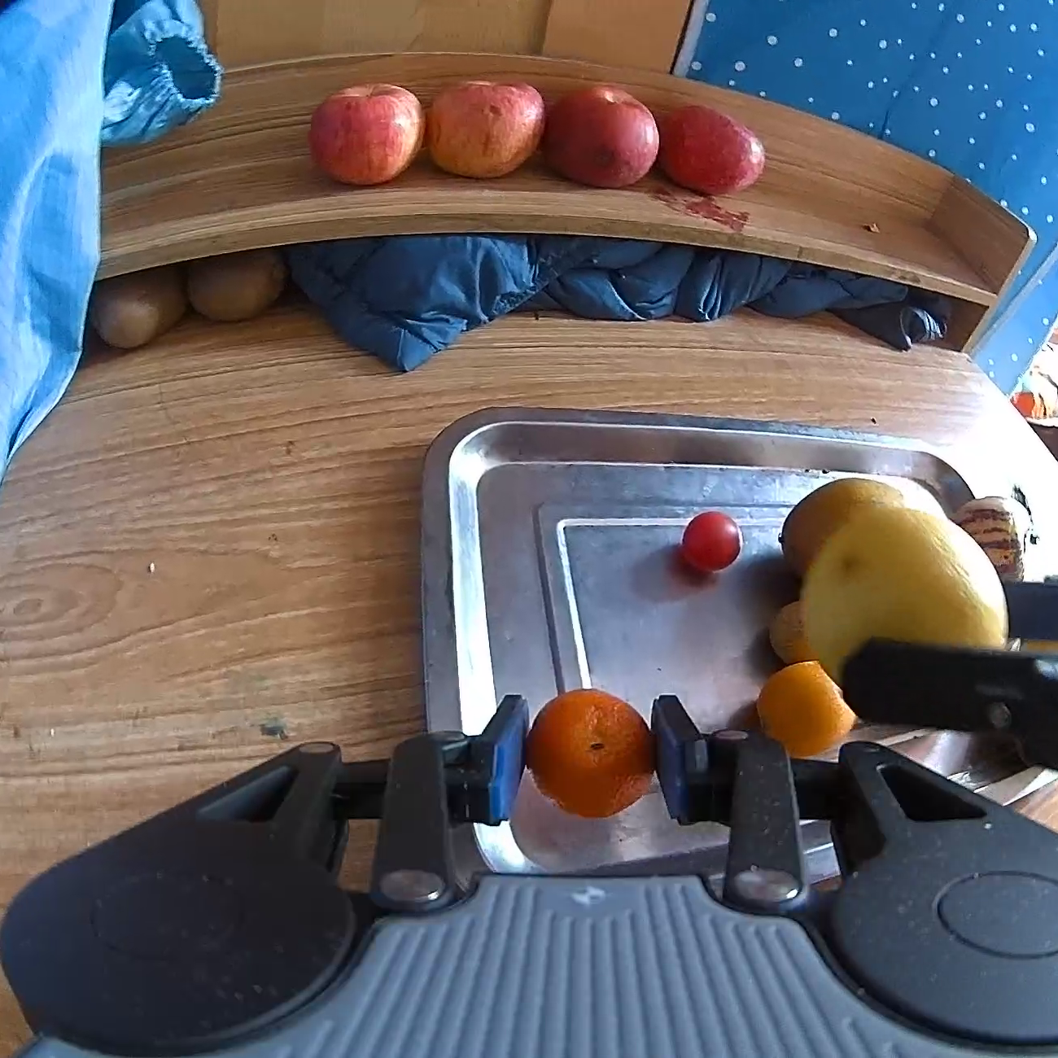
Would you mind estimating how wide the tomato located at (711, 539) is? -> I'd say 24 mm.
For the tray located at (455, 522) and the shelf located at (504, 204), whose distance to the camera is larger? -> The shelf.
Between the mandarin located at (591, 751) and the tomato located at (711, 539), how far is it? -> It's about 123 mm.
